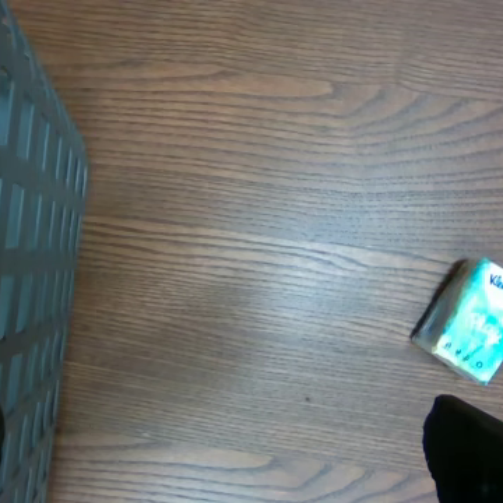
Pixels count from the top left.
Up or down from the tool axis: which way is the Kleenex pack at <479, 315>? down
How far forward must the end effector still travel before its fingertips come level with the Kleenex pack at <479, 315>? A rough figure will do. about 7 inches
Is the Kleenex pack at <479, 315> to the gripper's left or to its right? right
